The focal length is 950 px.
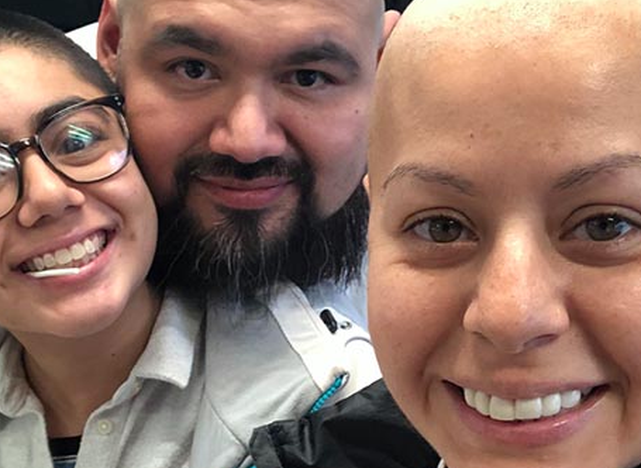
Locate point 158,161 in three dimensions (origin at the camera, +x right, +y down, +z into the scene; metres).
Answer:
(-0.22, -0.10, 1.31)

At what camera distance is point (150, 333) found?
136cm

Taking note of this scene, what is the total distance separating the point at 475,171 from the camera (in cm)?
72

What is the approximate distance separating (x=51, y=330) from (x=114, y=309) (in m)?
0.08

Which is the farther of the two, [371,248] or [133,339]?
[133,339]

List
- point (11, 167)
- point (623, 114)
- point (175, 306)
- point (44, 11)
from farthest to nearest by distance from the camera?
1. point (44, 11)
2. point (175, 306)
3. point (11, 167)
4. point (623, 114)

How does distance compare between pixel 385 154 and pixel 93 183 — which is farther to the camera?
pixel 93 183

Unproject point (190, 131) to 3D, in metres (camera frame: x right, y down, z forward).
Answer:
(-0.18, -0.14, 1.29)

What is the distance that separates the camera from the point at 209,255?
1.33 m

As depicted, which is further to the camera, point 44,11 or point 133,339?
point 44,11

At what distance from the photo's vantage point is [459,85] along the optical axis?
0.73 metres

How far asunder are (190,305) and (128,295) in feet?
0.59

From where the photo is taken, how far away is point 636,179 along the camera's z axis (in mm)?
696

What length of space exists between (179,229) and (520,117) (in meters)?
0.75

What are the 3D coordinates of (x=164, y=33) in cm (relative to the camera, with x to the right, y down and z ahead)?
(-21, -27, 129)

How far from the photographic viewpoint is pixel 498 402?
75 cm

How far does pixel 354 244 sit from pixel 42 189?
542 mm

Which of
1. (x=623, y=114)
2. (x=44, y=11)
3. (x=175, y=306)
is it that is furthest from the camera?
(x=44, y=11)

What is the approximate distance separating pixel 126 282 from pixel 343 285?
0.43 m

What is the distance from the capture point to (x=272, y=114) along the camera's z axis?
1.28 metres

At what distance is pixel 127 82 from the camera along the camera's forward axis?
1.33 metres

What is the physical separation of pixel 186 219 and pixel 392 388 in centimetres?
61

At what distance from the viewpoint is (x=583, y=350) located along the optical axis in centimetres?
72
